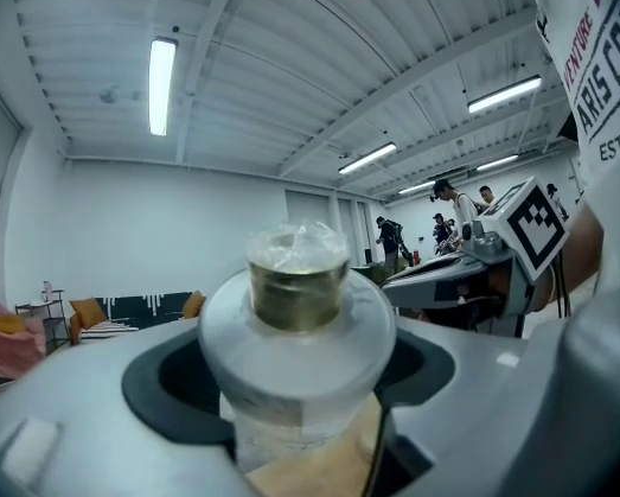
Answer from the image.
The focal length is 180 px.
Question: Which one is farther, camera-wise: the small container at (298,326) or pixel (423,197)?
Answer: pixel (423,197)

